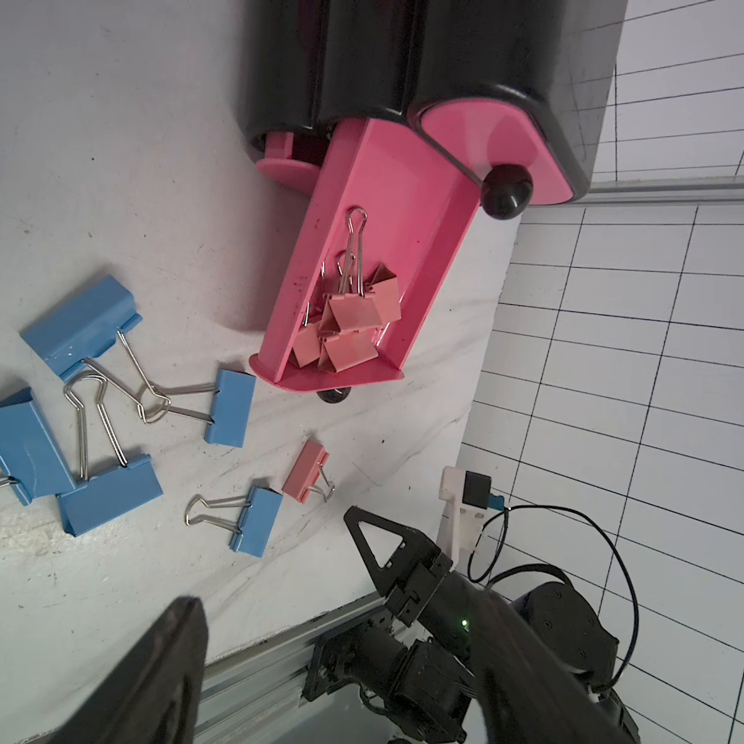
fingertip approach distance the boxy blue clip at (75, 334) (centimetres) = 13.4
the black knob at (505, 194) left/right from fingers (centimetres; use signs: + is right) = +10.9
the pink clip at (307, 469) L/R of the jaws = left
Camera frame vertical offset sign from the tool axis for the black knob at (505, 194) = up
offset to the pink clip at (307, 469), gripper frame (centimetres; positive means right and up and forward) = -1.3, -16.9, +25.6
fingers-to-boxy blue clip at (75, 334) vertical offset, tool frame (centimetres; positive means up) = +0.9
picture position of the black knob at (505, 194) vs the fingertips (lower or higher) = higher
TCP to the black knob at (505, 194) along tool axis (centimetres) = 20.4
